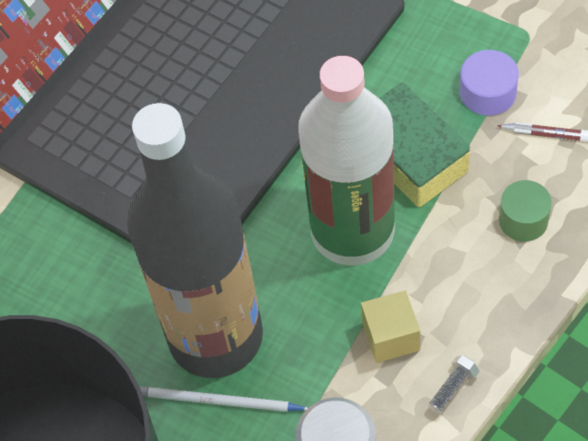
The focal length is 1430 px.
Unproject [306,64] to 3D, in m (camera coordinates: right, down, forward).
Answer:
(0.011, -0.135, 1.239)

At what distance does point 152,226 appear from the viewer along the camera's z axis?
0.94m

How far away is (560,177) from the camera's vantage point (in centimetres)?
118.1

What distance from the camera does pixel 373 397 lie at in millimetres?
1097

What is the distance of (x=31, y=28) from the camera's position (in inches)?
48.15

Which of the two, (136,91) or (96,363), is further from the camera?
(136,91)

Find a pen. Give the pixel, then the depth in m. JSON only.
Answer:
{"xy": [220, 400], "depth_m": 1.096}

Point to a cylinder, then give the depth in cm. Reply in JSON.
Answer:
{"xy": [525, 210], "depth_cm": 113.4}

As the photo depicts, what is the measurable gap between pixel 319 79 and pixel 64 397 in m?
0.35

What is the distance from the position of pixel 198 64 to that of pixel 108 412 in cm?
32.3

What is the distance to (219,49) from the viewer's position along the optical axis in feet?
4.11

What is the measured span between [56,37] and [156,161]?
399mm

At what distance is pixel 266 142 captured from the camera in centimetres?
120.2

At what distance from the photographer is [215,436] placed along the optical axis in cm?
108.9

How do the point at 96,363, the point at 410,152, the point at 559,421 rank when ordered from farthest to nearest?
the point at 559,421, the point at 410,152, the point at 96,363

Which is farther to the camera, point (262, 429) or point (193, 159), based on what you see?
point (193, 159)

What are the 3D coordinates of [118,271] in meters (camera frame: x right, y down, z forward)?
(-0.142, 0.041, 1.165)

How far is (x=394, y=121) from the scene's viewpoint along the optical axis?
1.17 metres

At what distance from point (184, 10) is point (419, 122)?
25.1cm
